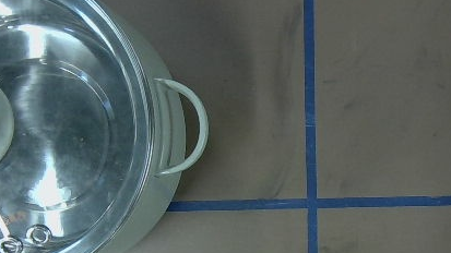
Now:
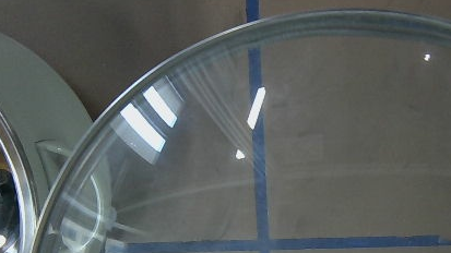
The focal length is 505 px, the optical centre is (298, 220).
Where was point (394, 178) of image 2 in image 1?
[425, 145]
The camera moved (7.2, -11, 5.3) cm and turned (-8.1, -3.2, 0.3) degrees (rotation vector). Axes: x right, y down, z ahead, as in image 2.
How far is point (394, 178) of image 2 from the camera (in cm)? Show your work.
Same point in image 1: (425, 145)
Lens distortion: small
Corrected for the turn = (425, 145) rotated by (8.1, 3.2, -0.3) degrees = (460, 67)
Disparity in y = 67 − 178 = -111 px
Pixels from centre = 67 − 220 = -153 px
Depth = (focal length × move down − pixels from centre × move ahead) ÷ disparity = (505 × (-11) − (-153) × 5.3) ÷ (-111) = (-5555 − (-810.9)) ÷ (-111) = -4744.1 ÷ (-111) = 42.7 cm
